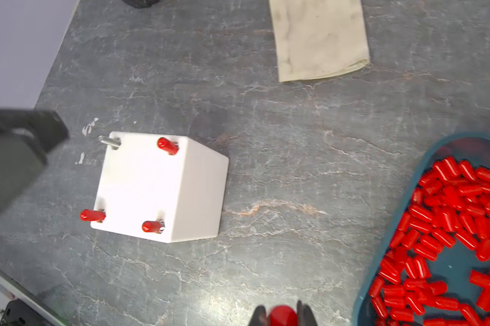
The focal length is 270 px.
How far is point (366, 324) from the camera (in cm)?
30.3
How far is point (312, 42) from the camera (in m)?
0.38
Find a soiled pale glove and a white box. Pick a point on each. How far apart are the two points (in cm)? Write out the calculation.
Soiled pale glove: pixel (315, 4), depth ≈ 38.4 cm
White box: pixel (154, 185), depth ≈ 29.2 cm
Gap across the image ≈ 30.4 cm
Depth gap = 38.4 - 29.2 = 9.2 cm
Total distance = sqrt(gap across the image^2 + depth gap^2) = sqrt(30.4^2 + 9.2^2) = 31.8 cm
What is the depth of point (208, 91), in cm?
42.5
